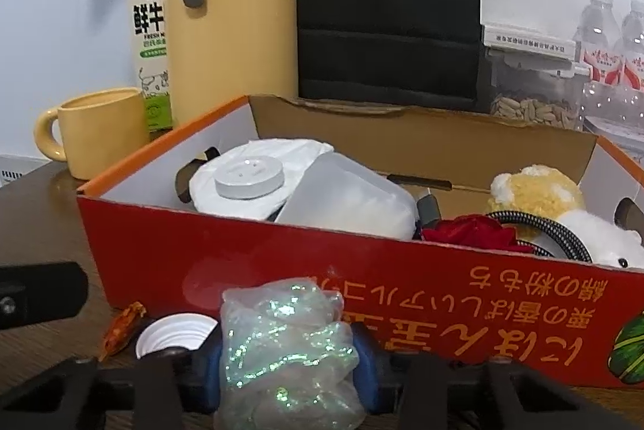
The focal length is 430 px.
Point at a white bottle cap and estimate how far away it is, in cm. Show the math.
Pixel: (250, 177)
Opposite edges: (215, 182), (284, 173)
Span in the image = √((284 − 215)² + (182 − 173)²) = 70 px
Physical span ≈ 3.9 cm
Depth = focal length × physical span / span in the image = 430 × 3.9 / 70 = 24.0 cm
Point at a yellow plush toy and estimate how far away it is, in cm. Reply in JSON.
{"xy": [541, 190], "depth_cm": 21.9}
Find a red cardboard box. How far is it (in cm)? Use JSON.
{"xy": [589, 325], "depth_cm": 14.2}
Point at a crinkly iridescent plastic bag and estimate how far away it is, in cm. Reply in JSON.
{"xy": [288, 362], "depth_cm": 11.1}
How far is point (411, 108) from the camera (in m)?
0.338
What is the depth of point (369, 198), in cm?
21.2
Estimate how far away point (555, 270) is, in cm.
13.5
